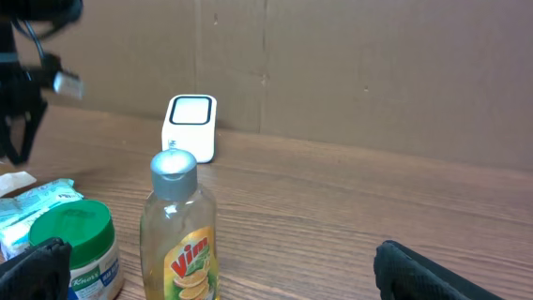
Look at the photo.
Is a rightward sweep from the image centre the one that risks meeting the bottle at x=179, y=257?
no
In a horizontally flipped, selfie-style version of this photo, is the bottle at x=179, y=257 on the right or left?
right
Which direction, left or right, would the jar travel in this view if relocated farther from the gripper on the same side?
left
